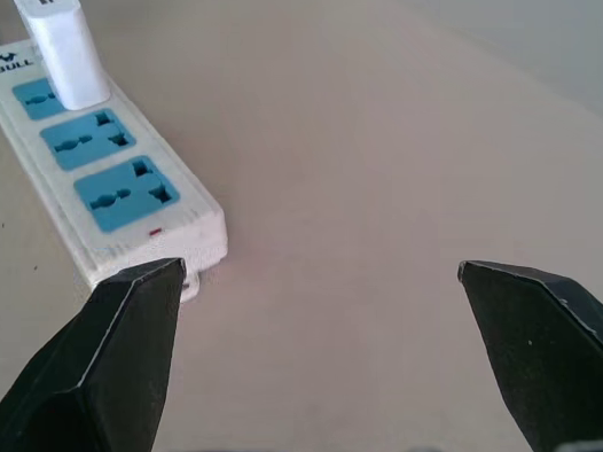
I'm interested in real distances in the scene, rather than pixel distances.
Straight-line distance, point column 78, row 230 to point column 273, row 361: 98 millimetres.
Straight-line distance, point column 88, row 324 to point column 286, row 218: 181 millimetres.
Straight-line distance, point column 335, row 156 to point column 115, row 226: 144 millimetres.
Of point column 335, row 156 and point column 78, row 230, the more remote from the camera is point column 335, row 156.
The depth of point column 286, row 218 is 245 millimetres.
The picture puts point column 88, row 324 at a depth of 66 millimetres.
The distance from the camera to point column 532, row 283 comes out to 78 millimetres.
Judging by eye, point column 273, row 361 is 196 millimetres from the camera.
